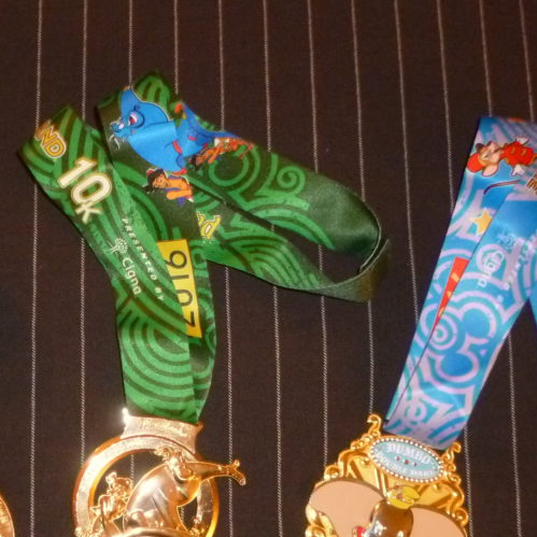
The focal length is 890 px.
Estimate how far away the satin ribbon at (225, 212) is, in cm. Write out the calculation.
Edge pixels: (63, 109), (198, 420)
True span: about 19.0 cm
Apparent span = sqrt((198 - 63)^2 + (420 - 109)^2) = 339 px
Depth = focal length * true span / apparent span = 890 * 19.0 / 339 = 49.9 cm
